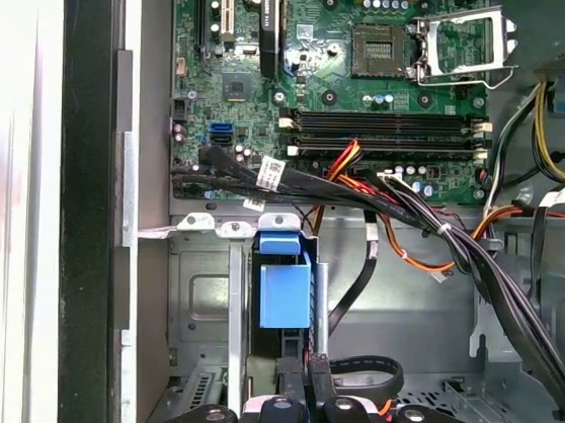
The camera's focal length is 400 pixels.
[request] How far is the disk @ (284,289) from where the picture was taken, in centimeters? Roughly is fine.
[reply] 17 centimeters.
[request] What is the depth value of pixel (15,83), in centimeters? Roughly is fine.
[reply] 32 centimeters.
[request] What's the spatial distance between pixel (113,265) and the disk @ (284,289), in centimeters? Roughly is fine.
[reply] 7 centimeters.
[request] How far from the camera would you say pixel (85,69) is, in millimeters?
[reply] 147 millimeters.
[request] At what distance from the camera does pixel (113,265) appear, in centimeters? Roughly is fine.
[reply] 15 centimeters.
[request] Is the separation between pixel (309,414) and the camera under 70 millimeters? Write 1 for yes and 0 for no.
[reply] 0
